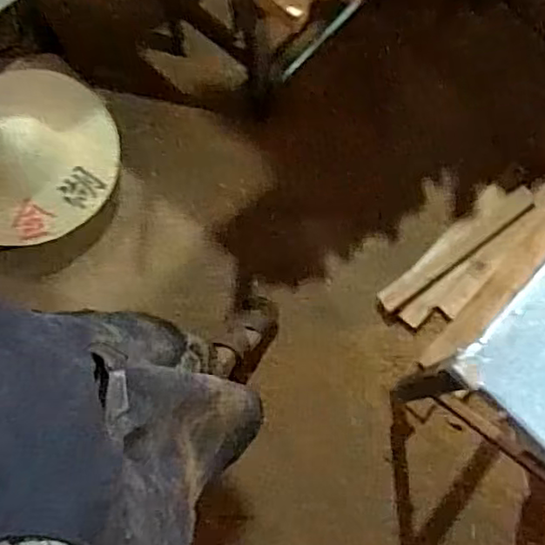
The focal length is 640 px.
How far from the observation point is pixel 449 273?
1483 millimetres

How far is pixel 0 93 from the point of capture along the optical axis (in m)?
1.49

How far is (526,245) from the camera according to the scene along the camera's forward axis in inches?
58.79

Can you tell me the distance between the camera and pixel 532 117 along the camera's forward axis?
5.026 feet

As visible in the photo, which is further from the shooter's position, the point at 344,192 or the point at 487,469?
the point at 344,192

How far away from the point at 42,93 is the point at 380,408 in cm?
106.3

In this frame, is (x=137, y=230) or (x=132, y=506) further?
(x=137, y=230)

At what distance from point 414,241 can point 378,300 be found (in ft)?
0.56

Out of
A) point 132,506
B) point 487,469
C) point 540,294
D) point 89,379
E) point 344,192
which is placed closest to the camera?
point 89,379

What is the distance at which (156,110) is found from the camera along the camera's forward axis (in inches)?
63.98

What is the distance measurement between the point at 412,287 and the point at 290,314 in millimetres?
293

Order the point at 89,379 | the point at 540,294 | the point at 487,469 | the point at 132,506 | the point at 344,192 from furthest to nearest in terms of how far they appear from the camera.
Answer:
the point at 344,192
the point at 487,469
the point at 540,294
the point at 132,506
the point at 89,379

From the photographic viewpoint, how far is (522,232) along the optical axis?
4.916 feet

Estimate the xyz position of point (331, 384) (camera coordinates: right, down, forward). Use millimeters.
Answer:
(135, 256, 1460)

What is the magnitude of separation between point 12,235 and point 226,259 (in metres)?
0.49

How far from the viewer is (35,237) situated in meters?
1.47

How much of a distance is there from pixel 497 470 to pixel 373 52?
1026mm

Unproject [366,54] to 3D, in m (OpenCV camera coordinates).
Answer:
(0.236, -0.543, 1.579)

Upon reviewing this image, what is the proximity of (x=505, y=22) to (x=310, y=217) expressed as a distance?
678 millimetres

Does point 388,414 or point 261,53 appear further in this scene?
point 261,53

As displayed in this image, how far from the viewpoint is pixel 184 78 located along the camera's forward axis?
162.2 cm

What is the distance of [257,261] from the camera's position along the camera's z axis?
1555 mm

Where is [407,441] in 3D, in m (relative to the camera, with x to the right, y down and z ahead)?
(0.309, 0.386, 1.446)
